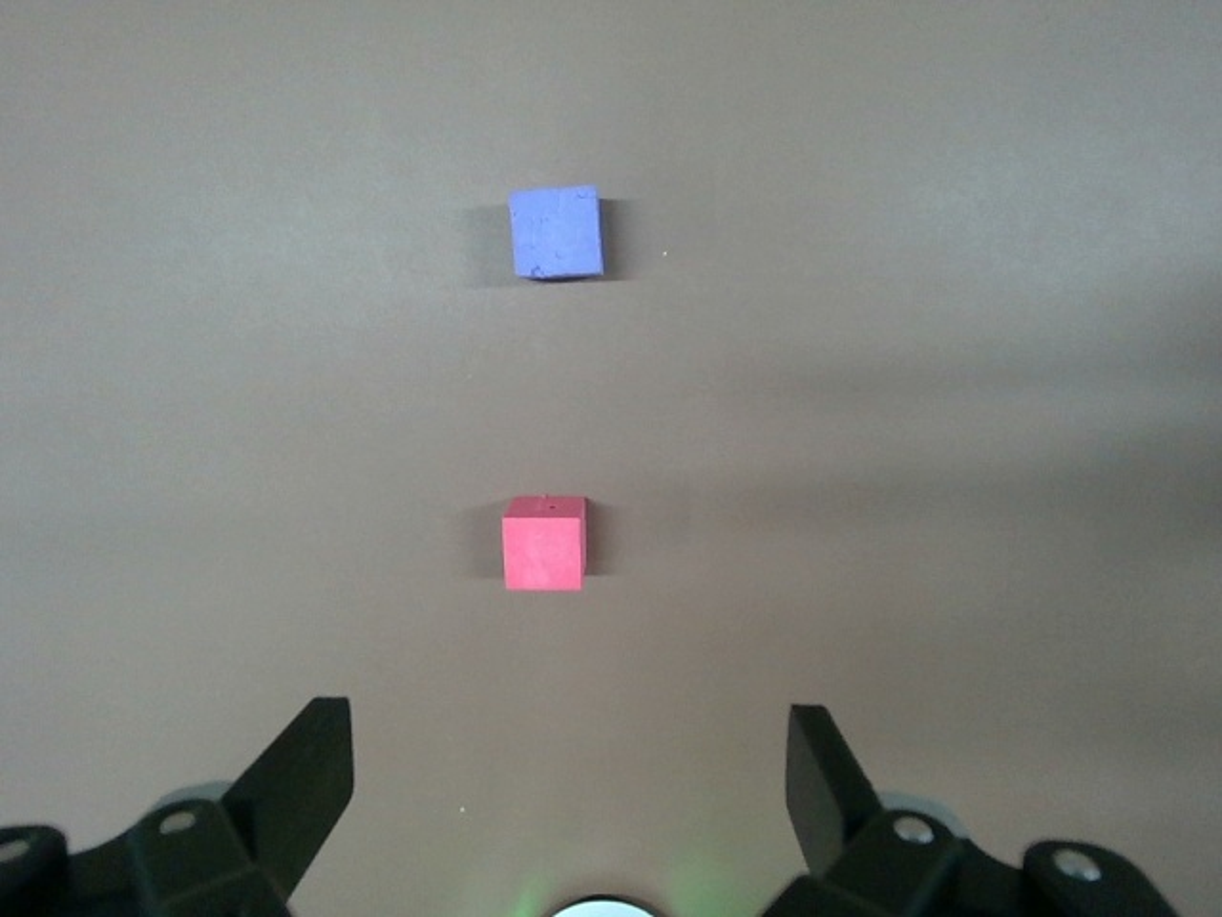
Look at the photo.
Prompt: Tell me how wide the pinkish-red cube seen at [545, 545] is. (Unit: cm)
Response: 6.5 cm

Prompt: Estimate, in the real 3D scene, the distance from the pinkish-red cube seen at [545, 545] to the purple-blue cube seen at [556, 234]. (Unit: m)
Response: Estimated: 0.231 m.

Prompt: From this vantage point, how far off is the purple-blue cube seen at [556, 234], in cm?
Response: 51.8 cm or so.

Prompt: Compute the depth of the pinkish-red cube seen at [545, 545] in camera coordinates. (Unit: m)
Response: About 0.573 m.

